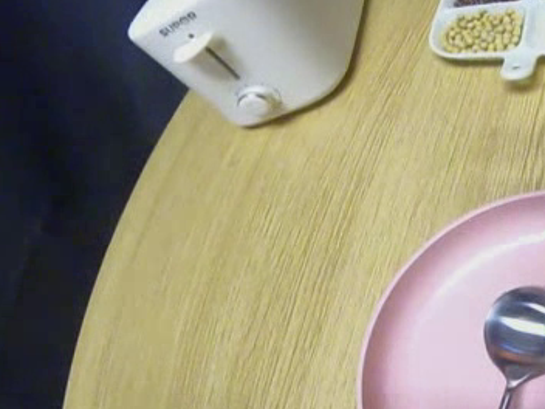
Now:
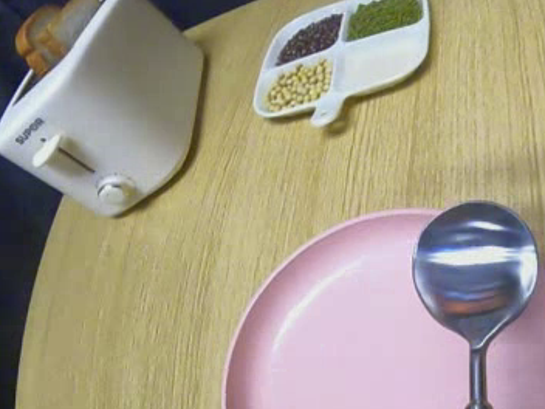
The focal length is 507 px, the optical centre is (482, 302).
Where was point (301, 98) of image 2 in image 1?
[484, 45]
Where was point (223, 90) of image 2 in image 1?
[389, 20]
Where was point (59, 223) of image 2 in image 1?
[177, 124]
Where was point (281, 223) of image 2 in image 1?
[450, 174]
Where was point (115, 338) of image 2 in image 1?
[225, 260]
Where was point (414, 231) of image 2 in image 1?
out of view
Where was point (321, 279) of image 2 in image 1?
[496, 244]
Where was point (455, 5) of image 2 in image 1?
out of view
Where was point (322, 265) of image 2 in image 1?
[502, 230]
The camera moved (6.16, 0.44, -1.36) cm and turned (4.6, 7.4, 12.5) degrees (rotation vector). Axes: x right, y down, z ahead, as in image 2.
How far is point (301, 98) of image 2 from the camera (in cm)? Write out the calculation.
Same point in image 1: (484, 45)
Lens distortion: too large to triangulate
Depth by eye ≈ 35.5 cm
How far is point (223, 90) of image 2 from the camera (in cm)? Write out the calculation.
Same point in image 1: (389, 20)
Lens distortion: too large to triangulate
Depth by eye ≈ 41.3 cm
